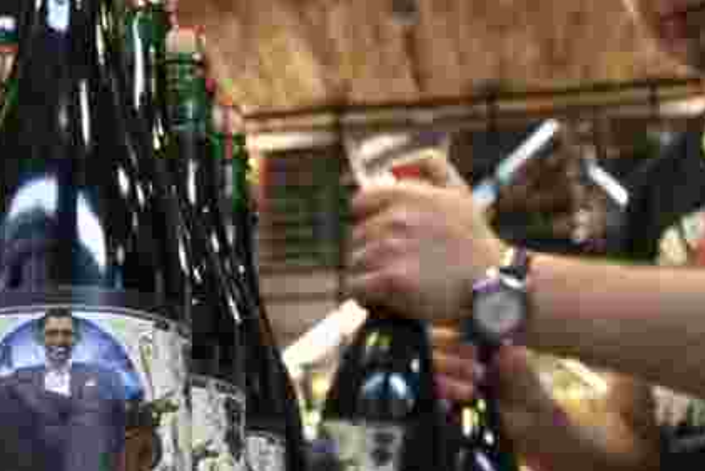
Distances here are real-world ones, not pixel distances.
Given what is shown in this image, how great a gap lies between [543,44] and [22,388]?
5063mm

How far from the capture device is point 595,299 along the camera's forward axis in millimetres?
1250

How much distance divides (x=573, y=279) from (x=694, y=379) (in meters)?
0.13

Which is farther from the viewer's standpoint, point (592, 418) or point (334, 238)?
point (334, 238)

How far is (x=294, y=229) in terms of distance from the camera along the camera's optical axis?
6335 mm

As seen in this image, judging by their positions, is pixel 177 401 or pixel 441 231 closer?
pixel 177 401

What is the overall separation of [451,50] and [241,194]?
4.62m

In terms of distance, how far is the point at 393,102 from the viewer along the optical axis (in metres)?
5.94

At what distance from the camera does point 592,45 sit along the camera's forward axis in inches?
216

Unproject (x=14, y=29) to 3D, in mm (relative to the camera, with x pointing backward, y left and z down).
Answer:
(-940, 224, -137)

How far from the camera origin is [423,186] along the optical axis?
4.15ft

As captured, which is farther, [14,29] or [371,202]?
[371,202]

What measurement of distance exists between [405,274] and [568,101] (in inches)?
188

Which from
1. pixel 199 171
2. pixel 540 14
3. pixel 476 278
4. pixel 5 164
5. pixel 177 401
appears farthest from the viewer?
pixel 540 14

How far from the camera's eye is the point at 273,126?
608 centimetres

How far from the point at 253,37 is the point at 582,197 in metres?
1.39

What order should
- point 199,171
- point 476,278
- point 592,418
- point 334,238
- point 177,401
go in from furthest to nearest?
point 334,238 → point 592,418 → point 476,278 → point 199,171 → point 177,401

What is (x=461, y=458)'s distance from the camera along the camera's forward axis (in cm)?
175

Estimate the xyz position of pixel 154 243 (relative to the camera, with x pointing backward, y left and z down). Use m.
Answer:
(-0.68, 0.09, 0.00)

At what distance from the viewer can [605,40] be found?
5440 millimetres

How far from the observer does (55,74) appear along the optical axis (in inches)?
27.8

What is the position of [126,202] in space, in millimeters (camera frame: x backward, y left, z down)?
(-664, 105, -15)

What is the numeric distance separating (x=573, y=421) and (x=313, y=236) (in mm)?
4681
